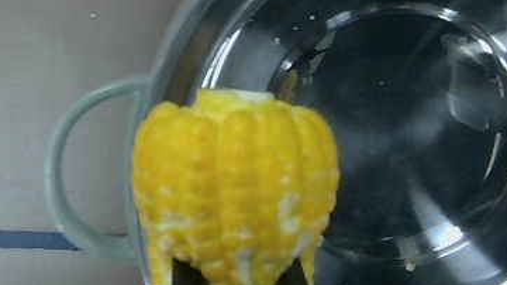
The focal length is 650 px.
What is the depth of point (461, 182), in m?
0.346
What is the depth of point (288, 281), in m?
0.137
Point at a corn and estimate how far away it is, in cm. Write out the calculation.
Position in the image: (233, 168)
Edge pixels: (147, 238), (317, 243)
Size in the image = sqrt((317 - 147)^2 + (243 - 238)^2) = 170 px
Real size: about 3.8 cm
Depth = focal length * real size / size in the image = 650 * 3.8 / 170 = 14.5 cm
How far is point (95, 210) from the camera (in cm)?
37.8
